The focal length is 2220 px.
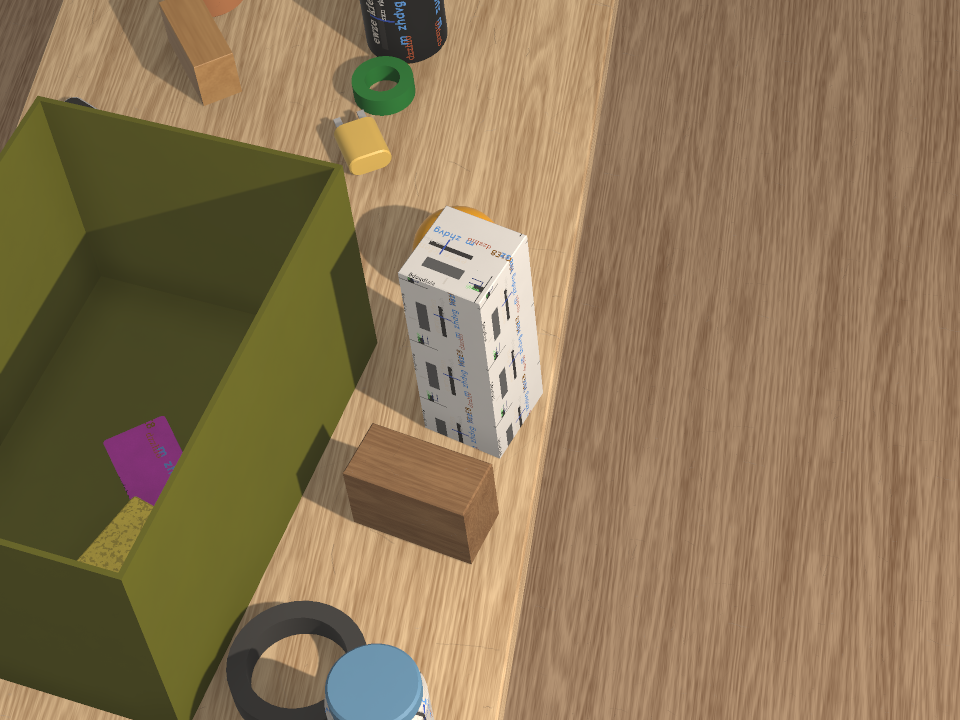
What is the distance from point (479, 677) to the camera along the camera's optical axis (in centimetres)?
164.0

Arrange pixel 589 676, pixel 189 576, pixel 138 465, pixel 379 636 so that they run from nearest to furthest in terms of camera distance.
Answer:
pixel 189 576 → pixel 379 636 → pixel 138 465 → pixel 589 676

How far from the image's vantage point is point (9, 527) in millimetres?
1752

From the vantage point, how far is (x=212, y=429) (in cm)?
154.3

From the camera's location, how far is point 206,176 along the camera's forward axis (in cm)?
172.9

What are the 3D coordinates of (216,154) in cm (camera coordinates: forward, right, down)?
(170.1, -20.2, -15.8)

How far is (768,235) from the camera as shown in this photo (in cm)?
278.3

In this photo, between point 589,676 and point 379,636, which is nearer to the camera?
point 379,636

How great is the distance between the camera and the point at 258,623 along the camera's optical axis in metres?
1.656

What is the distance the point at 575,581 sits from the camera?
2.503 metres

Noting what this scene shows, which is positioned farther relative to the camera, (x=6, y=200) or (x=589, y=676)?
(x=589, y=676)

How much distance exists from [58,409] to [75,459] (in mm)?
55

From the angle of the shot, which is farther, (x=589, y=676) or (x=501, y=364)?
(x=589, y=676)

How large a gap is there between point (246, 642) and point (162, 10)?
662 mm

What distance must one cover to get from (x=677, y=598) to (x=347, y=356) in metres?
0.822

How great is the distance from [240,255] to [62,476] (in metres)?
0.228

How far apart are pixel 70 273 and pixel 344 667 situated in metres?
0.496

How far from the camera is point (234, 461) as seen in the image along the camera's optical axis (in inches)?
62.85

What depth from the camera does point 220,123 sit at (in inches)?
78.85

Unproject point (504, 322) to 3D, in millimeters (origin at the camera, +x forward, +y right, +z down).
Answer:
(1657, 18, -28)

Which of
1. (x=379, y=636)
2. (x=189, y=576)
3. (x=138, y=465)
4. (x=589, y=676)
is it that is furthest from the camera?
(x=589, y=676)

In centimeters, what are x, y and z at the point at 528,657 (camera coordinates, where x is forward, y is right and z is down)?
(244.9, 5.4, 32.9)

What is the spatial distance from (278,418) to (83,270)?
0.302 metres
